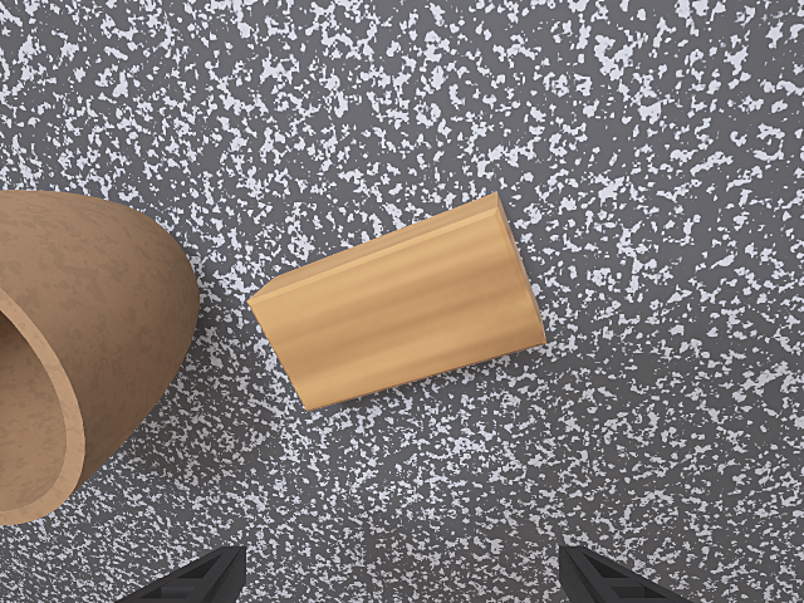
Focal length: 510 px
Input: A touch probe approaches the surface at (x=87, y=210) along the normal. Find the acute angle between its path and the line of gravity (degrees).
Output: 80
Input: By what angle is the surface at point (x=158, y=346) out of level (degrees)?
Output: 84
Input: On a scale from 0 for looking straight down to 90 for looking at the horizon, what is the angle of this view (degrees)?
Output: 24
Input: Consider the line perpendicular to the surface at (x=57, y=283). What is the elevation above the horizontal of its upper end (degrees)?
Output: 1
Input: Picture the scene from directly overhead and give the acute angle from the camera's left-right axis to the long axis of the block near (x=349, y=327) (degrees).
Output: 23
